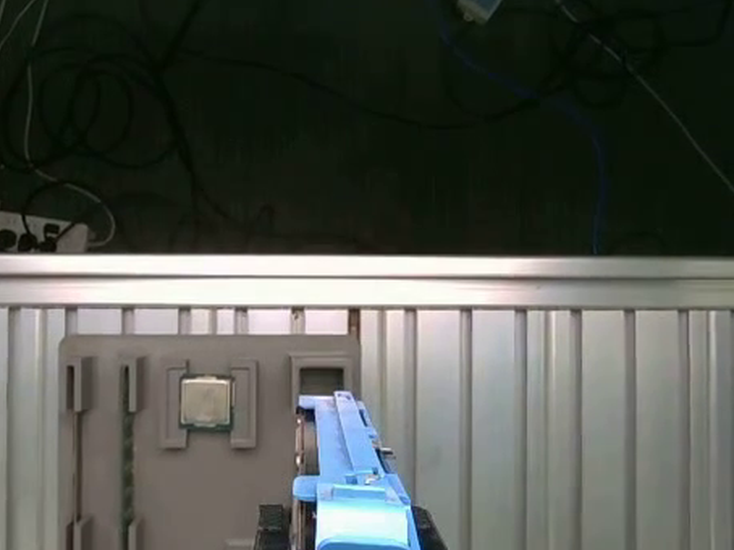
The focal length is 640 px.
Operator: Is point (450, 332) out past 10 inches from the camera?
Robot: yes
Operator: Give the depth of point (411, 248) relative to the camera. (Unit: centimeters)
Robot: 132.3
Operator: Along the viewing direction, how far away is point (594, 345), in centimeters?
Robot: 47.7
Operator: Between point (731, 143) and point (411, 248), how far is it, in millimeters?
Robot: 715
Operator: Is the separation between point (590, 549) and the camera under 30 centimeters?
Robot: no
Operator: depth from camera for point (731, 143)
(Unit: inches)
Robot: 55.6
